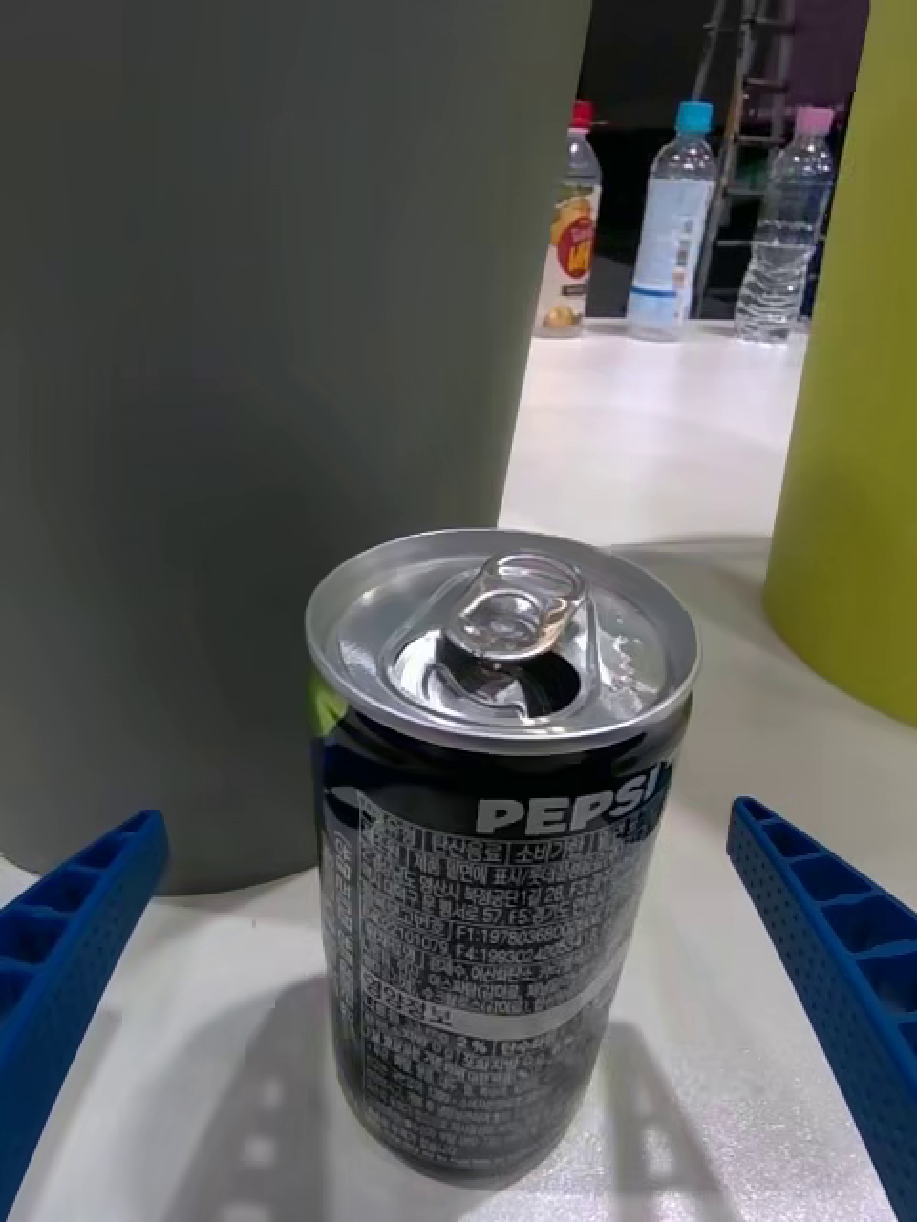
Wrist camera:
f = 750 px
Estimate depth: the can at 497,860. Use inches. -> Around 3.5 inches.
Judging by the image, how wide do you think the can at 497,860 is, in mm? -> Around 46 millimeters.
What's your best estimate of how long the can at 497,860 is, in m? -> Around 0.114 meters.
